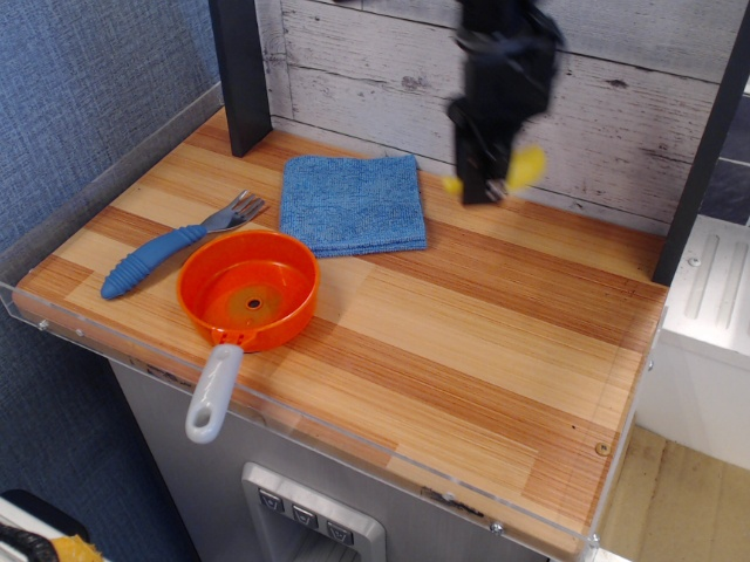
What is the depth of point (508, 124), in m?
0.401
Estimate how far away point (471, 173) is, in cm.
42.3
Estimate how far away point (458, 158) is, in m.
0.467
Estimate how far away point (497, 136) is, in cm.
39.4
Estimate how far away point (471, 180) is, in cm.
42.8
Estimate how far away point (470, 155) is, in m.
0.413
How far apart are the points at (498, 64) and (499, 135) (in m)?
0.038
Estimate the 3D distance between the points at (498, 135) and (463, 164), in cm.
3.9
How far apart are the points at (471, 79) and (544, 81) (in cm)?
4.0
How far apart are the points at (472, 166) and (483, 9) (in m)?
0.089
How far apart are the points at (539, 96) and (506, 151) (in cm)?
4.5
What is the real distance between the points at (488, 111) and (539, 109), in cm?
3.0
